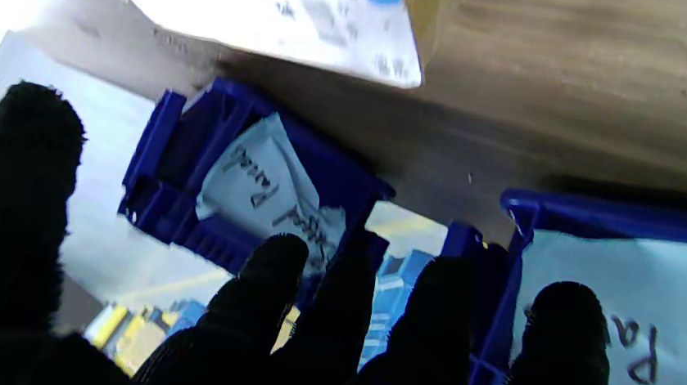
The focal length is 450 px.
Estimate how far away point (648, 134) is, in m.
0.18
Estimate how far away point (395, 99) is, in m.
0.26
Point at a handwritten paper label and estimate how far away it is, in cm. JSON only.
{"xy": [259, 191], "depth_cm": 36.7}
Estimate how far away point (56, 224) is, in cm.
7.2
